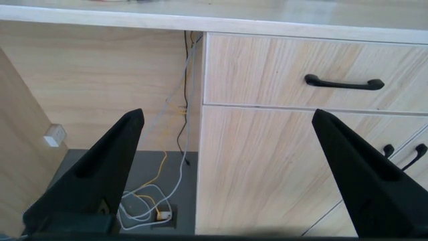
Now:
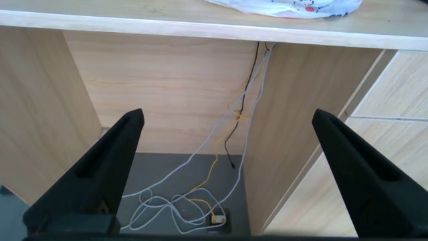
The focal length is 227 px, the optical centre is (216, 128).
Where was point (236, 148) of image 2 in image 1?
[190, 145]
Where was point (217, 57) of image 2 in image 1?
[150, 51]
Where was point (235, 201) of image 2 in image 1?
[184, 198]
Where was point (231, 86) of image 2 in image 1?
[171, 82]
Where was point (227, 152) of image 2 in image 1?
[179, 149]
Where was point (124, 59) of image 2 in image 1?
[58, 54]
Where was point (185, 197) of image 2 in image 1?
[134, 193]
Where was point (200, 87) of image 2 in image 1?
[140, 82]
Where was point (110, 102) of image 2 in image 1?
[53, 98]
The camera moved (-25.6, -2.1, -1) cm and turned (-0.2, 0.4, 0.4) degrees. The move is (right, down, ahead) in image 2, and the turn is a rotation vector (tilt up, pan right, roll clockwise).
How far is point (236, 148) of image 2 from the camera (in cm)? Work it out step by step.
Match in image 1: (190, 145)
Lens distortion: small
With the camera's turn undone = (190, 145) rotated by (0.2, -0.4, -0.4) degrees = (189, 144)
Parallax in x = 189 − 236 = -47 px
Pixels from centre = 189 − 216 = -27 px
Depth = (focal length × move right − pixels from centre × move ahead) / parallax = (227 × (-25.6) − (-27) × (-1)) / (-47) = (-5811.2 − 27) / (-47) = -5838.2 / (-47) = 124.2 cm
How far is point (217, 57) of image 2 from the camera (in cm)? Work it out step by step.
Match in image 1: (150, 51)
Lens distortion: small
With the camera's turn undone = (150, 51) rotated by (0.2, -0.4, -0.4) degrees = (148, 50)
Parallax in x = 148 − 217 = -69 px
Pixels from centre = 148 − 216 = -68 px
Depth = (focal length × move right − pixels from centre × move ahead) / parallax = (227 × (-25.6) − (-68) × (-1)) / (-69) = (-5811.2 − 68) / (-69) = -5879.2 / (-69) = 85.2 cm
